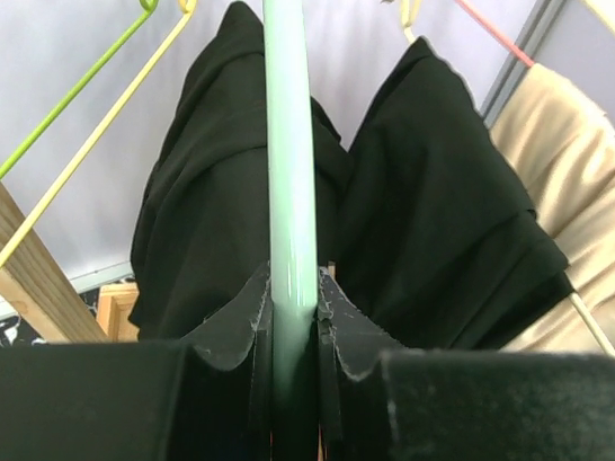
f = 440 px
Q1. From where this photo was taken, how far away is the spot at pixel (x=292, y=235)?
[a] 99 mm [b] 206 mm
A1. [a]

Q2. Which one is farther, camera-wise: the spot at pixel (x=507, y=240) or the spot at pixel (x=118, y=273)?
[a] the spot at pixel (x=507, y=240) [b] the spot at pixel (x=118, y=273)
A2. [b]

Q3. Does the camera see the spot at pixel (x=240, y=90) from a shorter distance than the spot at pixel (x=265, y=295)?
[a] Yes [b] No
A3. [b]

Q4. how far away is the spot at pixel (x=77, y=182) from the camera in this shot
[a] 508 mm [b] 749 mm
A4. [a]

Q5. Can you tell how far the spot at pixel (x=582, y=174) is from the camera?
[a] 151 mm [b] 684 mm [c] 321 mm
A5. [c]

Q6. What's the as-the-crow-flies distance from the spot at pixel (x=507, y=240) to the spot at pixel (x=240, y=90)?
[a] 615 mm [b] 335 mm [c] 1128 mm [d] 183 mm
A6. [d]

